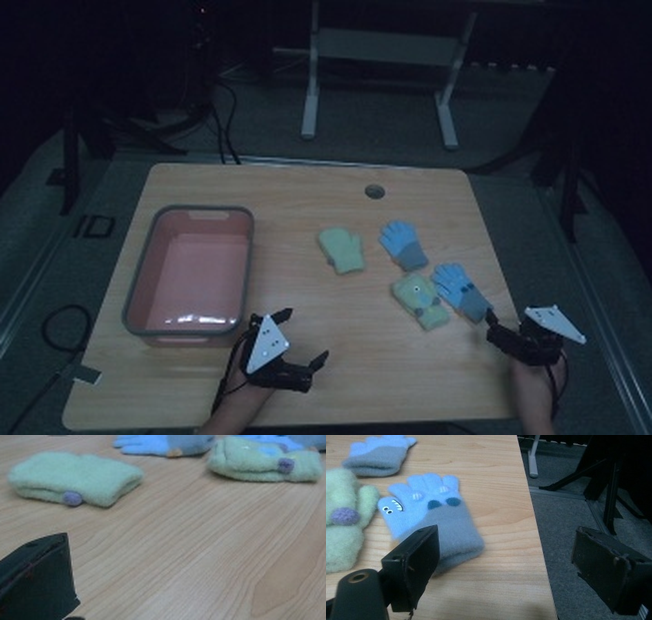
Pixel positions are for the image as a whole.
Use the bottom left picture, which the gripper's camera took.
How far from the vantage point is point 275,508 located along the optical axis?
0.243 meters

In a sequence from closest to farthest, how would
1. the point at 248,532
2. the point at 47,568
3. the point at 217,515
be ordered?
the point at 47,568, the point at 248,532, the point at 217,515

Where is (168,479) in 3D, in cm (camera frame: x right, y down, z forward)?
(0.6, -5.0, 29.8)

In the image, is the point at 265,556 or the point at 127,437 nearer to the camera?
the point at 265,556

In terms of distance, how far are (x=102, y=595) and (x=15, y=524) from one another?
0.382ft

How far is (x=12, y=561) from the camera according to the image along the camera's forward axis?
0.239ft

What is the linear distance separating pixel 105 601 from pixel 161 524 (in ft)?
0.273

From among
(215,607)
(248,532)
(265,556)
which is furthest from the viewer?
(248,532)

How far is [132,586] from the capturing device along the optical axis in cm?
17.7

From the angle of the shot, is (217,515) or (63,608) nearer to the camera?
(63,608)

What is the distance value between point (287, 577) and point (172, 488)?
0.143 metres

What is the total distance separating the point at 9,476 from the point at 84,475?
6.6 centimetres

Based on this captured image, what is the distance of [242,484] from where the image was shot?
0.281 meters

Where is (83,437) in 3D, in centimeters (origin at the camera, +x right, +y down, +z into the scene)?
(-11.2, -12.9, 42.4)

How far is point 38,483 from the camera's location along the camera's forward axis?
0.865 ft

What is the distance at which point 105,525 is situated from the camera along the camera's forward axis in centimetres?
23.4

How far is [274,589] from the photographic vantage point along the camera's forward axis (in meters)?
0.168

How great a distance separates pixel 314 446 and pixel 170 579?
27.4cm

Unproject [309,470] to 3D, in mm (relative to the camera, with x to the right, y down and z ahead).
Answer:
(146, -57, 275)

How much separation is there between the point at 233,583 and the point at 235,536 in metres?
0.050

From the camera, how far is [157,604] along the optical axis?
164 mm

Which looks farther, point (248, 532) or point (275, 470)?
point (275, 470)

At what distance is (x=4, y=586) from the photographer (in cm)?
6.4
